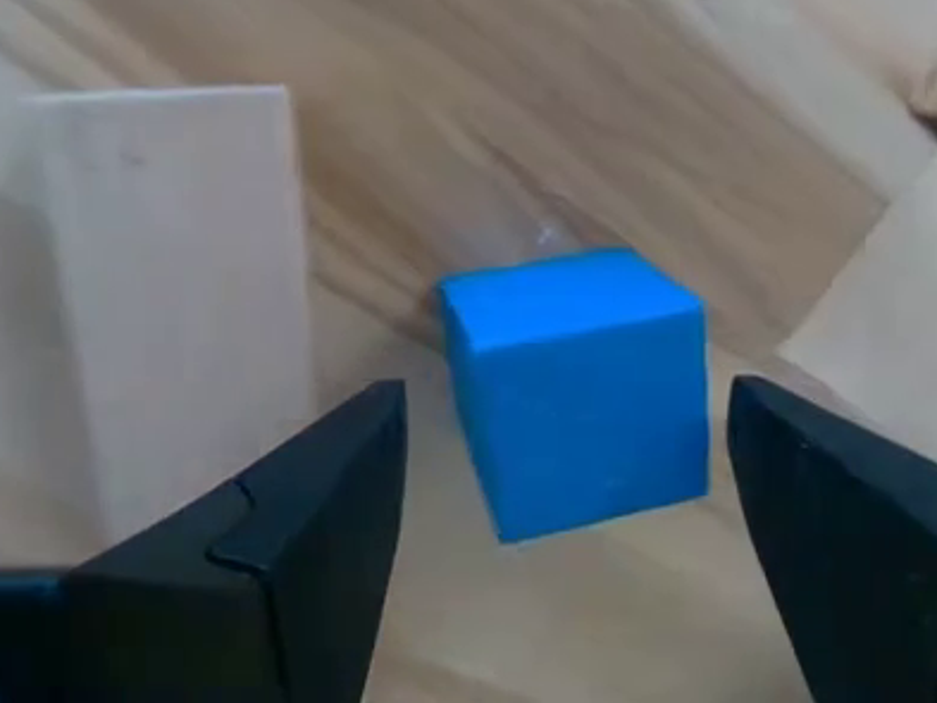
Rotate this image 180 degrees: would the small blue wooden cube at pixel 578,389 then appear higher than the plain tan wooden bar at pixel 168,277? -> Yes.
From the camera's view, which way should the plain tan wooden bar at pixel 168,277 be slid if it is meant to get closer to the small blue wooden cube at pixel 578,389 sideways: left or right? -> Right.
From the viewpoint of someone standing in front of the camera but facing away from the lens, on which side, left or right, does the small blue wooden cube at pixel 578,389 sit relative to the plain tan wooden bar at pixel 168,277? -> Right.
